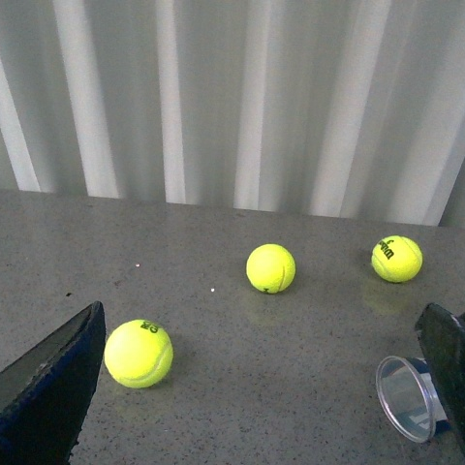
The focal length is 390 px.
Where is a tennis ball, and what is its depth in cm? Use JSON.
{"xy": [138, 349], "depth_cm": 36.8}
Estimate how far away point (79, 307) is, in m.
0.489
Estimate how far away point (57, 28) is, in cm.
60.0
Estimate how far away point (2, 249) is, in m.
0.589
